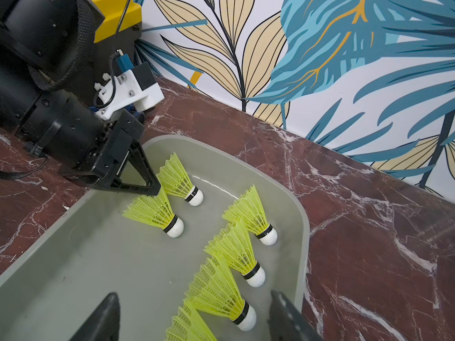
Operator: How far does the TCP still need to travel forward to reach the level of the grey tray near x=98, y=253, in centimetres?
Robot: Approximately 15.8 centimetres.
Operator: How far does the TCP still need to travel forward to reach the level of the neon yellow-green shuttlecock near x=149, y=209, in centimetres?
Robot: Approximately 18.9 centimetres.
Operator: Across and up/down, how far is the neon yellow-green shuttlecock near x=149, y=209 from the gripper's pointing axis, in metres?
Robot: Left 0.060 metres, down 0.092 metres.
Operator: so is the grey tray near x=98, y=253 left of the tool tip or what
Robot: Yes.
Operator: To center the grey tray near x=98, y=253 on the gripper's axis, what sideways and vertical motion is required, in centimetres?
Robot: Left 12.2 centimetres, down 13.2 centimetres.
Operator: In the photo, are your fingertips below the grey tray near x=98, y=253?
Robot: Yes.
